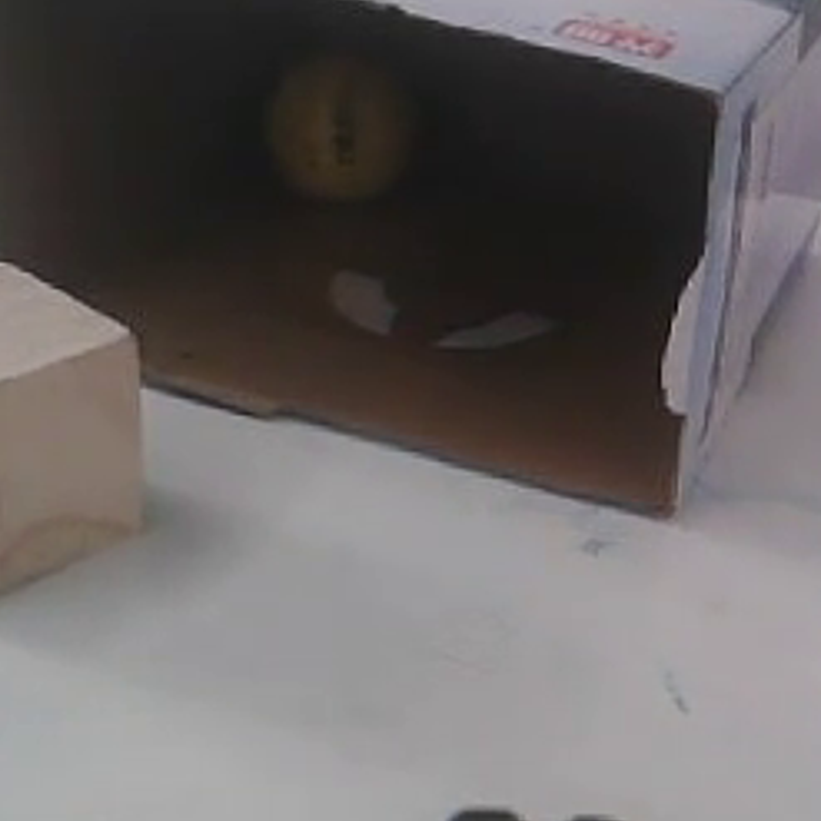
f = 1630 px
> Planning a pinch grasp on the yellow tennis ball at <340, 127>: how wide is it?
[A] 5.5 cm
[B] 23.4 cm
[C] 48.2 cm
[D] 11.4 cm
[A]
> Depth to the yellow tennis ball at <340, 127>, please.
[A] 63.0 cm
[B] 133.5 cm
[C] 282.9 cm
[A]
